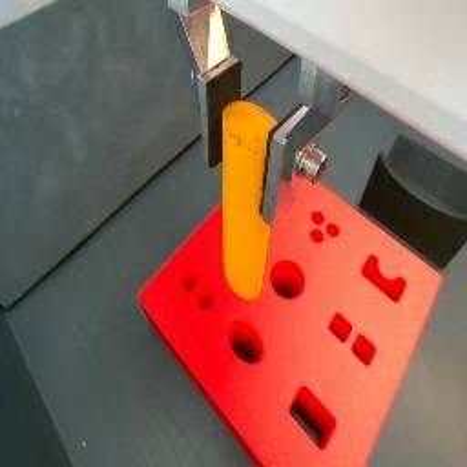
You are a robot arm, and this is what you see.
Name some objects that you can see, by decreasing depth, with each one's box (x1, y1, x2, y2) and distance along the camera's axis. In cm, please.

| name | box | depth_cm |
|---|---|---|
| black curved block | [359, 137, 467, 268] | 41.0 |
| red block with holes | [140, 184, 441, 467] | 26.1 |

